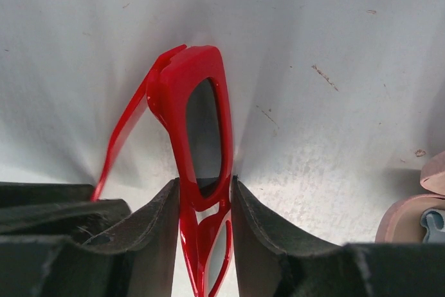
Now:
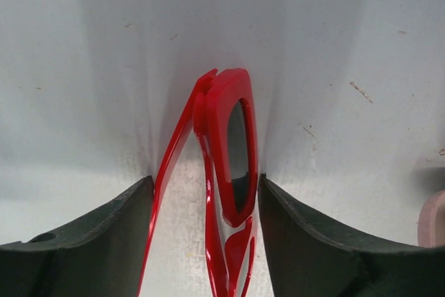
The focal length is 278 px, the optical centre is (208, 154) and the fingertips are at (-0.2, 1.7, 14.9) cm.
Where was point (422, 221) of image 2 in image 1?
[382, 225]
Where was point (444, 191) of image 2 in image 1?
[415, 196]
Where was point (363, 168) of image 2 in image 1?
[328, 161]
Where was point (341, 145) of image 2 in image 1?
[303, 134]
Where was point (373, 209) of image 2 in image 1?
[340, 206]
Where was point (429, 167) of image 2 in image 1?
[403, 168]
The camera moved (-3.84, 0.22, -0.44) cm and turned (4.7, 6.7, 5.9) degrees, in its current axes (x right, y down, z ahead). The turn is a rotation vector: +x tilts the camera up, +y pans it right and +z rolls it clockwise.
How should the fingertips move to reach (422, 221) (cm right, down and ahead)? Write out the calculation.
In image 1: (382, 225)
Lens distortion: small
Without the rotation = (382, 225) rotated by (-4.7, -6.7, -5.9) degrees = (350, 228)
Disparity in x = 350 − 422 = -72 px
Pixels from centre = 350 − 208 = 142 px
Depth = (focal length × move right − pixels from centre × move ahead) ÷ disparity = (278 × (-3.84) − 142 × (-0.44)) ÷ (-72) = (-1067.52 − (-62.48)) ÷ (-72) = -1005.04 ÷ (-72) = 14.0 cm
Right of the camera ≈ 11.0 cm
Down from the camera ≈ 3.5 cm
Offset = (right, down, depth) − fingertips = (11.0, 3.5, 14.0) − (-0.2, 1.7, 14.9) = (11.2, 1.8, -0.9) cm
Between the fingers? no
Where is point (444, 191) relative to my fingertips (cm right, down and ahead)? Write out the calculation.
In image 1: (415, 196)
Lens distortion: small
Without the rotation = (415, 196) rotated by (-4.7, -6.7, -5.9) degrees = (374, 197)
Disparity in x = 374 − 444 = -70 px
Pixels from centre = 374 − 208 = 166 px
Depth = (focal length × move right − pixels from centre × move ahead) ÷ disparity = (278 × (-3.84) − 166 × (-0.44)) ÷ (-70) = (-1067.52 − (-73.04)) ÷ (-70) = -994.48 ÷ (-70) = 14.2 cm
Right of the camera = (x − centre x) × depth ÷ focal length = (444 − 208) × 14.2 ÷ 278 = 12.1 cm
Down from the camera = (y − centre y) × depth ÷ focal length = (191 − 154) × 14.2 ÷ 278 = 1.9 cm
Offset = (right, down, depth) − fingertips = (12.1, 1.9, 14.2) − (-0.2, 1.7, 14.9) = (12.3, 0.2, -0.7) cm
Between the fingers? no
